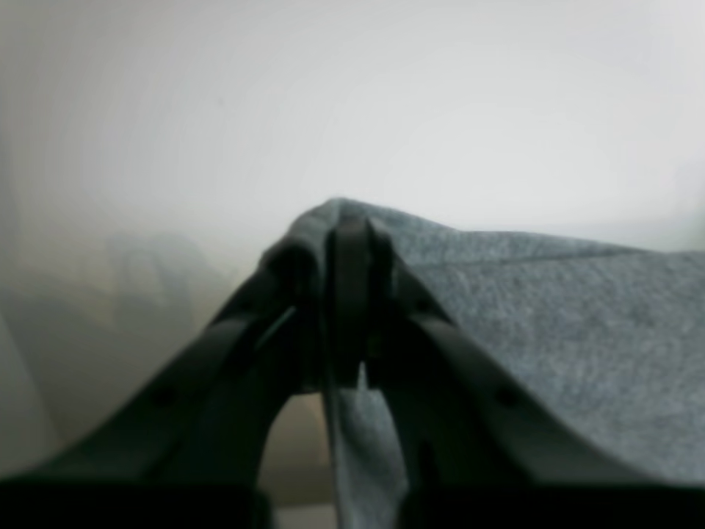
What's the depth of the spot at (156, 458) in this frame? Give it in m. A rough figure will do.
Answer:
0.05
Give me the range from the camera to the spot at (125, 461). Give it in m. A rough figure will do.
Answer:
0.05
Say the depth of the spot at (205, 371). Give it in m. A rough figure will do.
Answer:
0.07
If I'm looking through this camera, how far away is the spot at (153, 447)? Give it in m. A rough figure will do.
Answer:
0.05
How much is the distance from the spot at (205, 371) to the spot at (156, 458)? Give it in m. A rough figure will do.
Answer:
0.02
